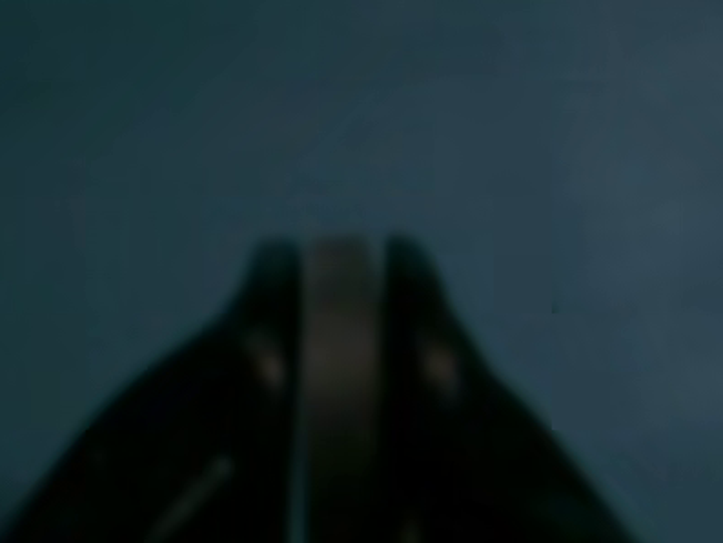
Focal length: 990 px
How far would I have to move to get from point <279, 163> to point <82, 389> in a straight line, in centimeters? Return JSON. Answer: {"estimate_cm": 5.2}
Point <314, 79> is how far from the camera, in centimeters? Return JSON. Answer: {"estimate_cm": 16.9}
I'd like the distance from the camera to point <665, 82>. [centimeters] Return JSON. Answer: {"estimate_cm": 16.5}
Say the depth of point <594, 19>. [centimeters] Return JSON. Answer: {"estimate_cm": 16.6}
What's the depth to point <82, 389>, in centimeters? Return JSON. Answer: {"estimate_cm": 17.1}
